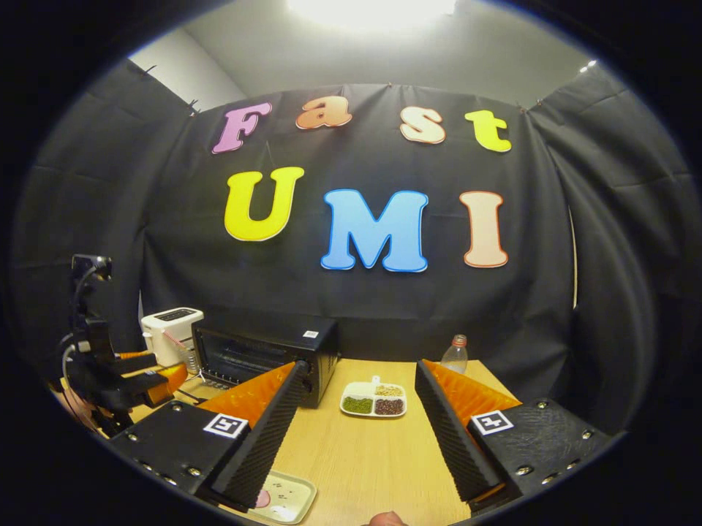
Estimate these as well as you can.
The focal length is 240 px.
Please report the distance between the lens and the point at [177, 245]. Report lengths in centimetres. 75.9
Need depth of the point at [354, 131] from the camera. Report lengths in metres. 0.709
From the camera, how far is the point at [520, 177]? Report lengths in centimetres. 65.4
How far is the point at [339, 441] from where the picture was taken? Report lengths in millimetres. 328
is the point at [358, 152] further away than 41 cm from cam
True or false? true
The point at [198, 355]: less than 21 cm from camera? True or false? false
